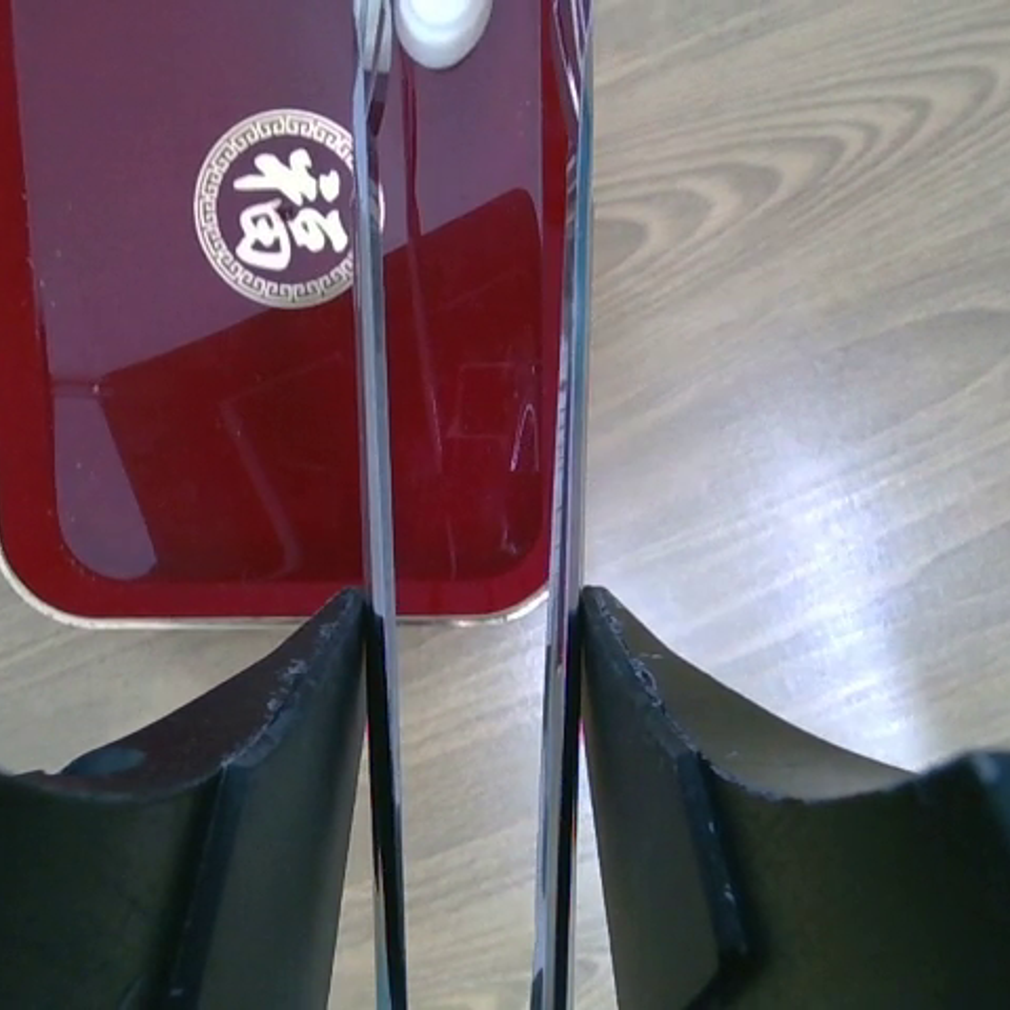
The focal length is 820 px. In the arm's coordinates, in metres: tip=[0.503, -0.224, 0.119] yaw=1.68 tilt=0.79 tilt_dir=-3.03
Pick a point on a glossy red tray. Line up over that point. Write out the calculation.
Glossy red tray: pixel (160, 156)
Spot straight below the gripper: (479, 541)
Error right in the image ≈ -0.091 m
Error up in the image ≈ 0.113 m
Image right, in the arm's axes = (cos(yaw), sin(yaw)) = (cos(1.68), sin(1.68)) = (-0.109, 0.994)
Image up, in the arm's axes = (-sin(yaw), cos(yaw)) = (-0.994, -0.109)
Move = error right · image right + error up · image up = -0.091 · (-0.109, 0.994) + 0.113 · (-0.994, -0.109) = (-0.102, -0.103) m
Target = tip + move = (0.503, -0.224) + (-0.102, -0.103) = (0.401, -0.327) m
Length of the move = √((-0.102)² + (-0.103)²) = 0.145 m
Lined up to begin with (within 0.02 m)? 0.145 ≥ 0.02, so no
